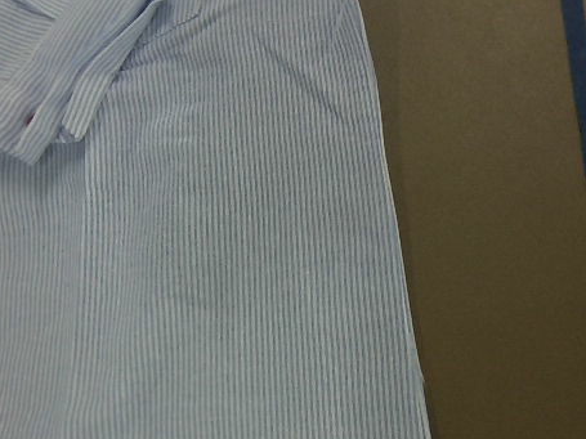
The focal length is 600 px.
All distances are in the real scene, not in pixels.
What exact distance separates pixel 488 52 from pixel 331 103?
2.98 inches

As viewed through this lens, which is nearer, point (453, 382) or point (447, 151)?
point (453, 382)

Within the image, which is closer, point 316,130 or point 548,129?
point 548,129

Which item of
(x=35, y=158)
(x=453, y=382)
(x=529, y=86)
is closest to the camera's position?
(x=453, y=382)

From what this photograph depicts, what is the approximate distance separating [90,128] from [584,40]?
9.25 inches

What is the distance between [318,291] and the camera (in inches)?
10.17

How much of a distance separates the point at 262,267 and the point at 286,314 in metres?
0.025

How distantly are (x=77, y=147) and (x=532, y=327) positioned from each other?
0.750 ft

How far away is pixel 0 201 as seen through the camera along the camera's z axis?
11.97 inches

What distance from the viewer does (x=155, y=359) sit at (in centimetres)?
26.7

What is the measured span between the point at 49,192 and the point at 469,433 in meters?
0.224

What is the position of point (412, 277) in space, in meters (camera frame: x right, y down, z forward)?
(0.052, 0.025, 0.253)

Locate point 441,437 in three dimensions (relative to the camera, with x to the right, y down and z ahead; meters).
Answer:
(0.060, 0.088, 0.234)

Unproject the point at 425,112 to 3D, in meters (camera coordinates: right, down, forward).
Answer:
(0.061, -0.049, 0.270)

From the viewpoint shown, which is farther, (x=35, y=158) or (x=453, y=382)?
(x=35, y=158)

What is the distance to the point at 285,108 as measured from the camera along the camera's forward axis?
28.6 cm

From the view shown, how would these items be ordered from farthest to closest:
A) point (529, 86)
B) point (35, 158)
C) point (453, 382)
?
1. point (35, 158)
2. point (529, 86)
3. point (453, 382)

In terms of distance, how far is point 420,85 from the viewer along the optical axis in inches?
10.79

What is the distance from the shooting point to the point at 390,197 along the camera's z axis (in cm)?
26.1

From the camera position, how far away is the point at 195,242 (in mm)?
276

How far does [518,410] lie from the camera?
0.752 ft

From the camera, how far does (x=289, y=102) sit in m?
0.286

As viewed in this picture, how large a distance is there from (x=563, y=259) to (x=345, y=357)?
3.93 inches
